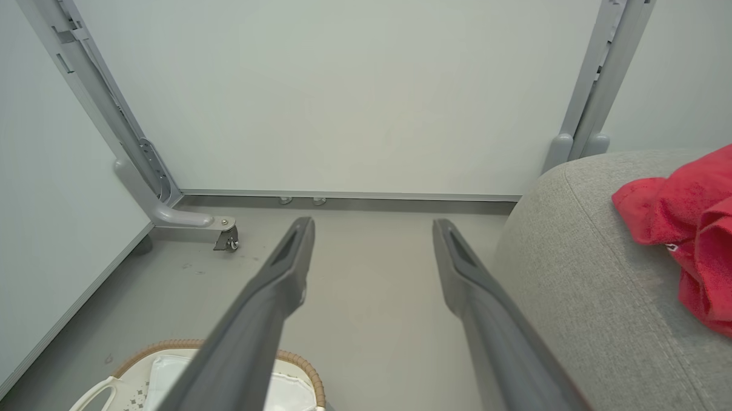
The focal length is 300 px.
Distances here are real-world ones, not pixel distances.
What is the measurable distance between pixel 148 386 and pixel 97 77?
623 mm

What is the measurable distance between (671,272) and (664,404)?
94 millimetres

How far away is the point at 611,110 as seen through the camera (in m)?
0.55

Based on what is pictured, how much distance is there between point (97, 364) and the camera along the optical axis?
53.7 centimetres

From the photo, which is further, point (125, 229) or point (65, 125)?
point (125, 229)

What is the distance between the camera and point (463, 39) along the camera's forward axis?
1.654ft

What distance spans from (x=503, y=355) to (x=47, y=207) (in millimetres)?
732

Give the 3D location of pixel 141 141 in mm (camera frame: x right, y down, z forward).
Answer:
(-560, -158, 718)

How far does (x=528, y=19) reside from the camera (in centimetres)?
47.3

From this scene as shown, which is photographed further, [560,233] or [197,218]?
[197,218]

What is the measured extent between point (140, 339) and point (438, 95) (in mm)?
757

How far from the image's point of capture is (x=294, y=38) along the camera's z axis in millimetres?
535

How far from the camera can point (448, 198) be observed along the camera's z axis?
0.72 meters

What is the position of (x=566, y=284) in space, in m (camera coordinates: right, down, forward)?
(0.187, 0.074, 0.276)

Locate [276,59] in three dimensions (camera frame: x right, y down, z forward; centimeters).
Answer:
(-17.2, -28.2, 56.2)

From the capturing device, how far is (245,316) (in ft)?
0.23

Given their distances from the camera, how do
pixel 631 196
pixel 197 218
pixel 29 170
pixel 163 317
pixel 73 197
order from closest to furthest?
pixel 631 196 < pixel 29 170 < pixel 73 197 < pixel 163 317 < pixel 197 218

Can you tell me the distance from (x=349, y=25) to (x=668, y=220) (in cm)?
50.9

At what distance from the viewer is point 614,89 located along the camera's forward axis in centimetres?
52.1

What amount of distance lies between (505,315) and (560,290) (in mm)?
266

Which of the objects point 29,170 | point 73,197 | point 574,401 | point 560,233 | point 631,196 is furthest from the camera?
point 73,197

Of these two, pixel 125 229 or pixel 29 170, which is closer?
pixel 29 170

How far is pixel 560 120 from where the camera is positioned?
1.871 feet
